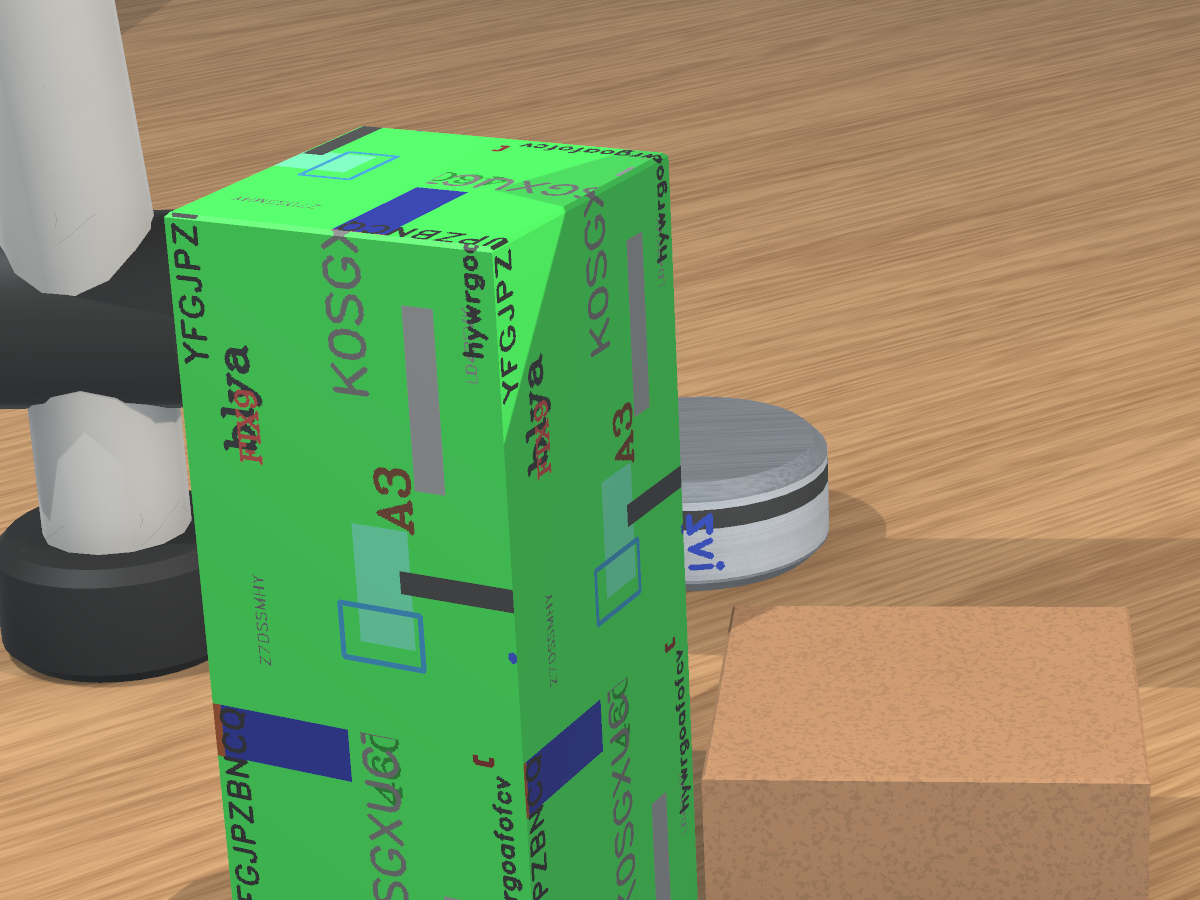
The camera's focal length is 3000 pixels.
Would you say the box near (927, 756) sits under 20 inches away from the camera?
no
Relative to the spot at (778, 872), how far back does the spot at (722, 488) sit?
8.7 inches
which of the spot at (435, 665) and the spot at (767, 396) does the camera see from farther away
the spot at (767, 396)
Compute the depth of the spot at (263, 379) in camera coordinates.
21.3 inches
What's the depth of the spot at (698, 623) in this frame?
34.7 inches
